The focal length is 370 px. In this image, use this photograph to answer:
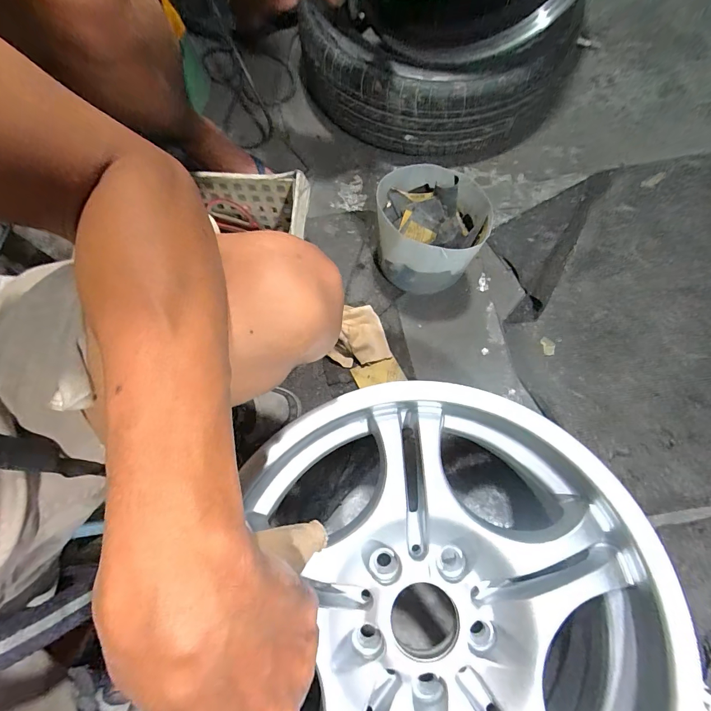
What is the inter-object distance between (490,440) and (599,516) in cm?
12.4

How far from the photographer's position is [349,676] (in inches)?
13.87

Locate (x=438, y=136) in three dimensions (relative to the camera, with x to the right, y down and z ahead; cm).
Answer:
(15.2, -40.0, 67.3)

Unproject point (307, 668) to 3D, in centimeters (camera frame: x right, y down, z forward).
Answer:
(-2.3, 14.9, 17.5)

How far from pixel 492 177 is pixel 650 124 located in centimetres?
32.0

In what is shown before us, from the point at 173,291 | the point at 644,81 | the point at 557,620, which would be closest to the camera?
the point at 173,291

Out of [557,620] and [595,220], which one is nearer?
[557,620]

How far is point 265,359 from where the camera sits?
0.830ft

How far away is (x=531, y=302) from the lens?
2.069 ft

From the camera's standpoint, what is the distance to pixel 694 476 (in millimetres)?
530

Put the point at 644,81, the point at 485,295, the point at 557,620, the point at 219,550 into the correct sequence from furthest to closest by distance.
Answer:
the point at 644,81, the point at 485,295, the point at 557,620, the point at 219,550

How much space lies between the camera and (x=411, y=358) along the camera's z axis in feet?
2.079

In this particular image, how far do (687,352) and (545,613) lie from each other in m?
0.491

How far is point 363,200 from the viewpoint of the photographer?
722 mm

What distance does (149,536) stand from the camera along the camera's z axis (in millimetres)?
137

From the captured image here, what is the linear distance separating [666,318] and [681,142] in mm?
354

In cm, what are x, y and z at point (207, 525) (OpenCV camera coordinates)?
(-5.8, 6.6, 14.4)

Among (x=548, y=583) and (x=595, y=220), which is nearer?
(x=548, y=583)

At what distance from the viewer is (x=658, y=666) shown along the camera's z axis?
346 millimetres

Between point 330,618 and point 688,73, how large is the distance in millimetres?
1091

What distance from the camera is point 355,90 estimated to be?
662mm

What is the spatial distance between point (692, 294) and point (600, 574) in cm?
54.1

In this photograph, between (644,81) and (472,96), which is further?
(644,81)
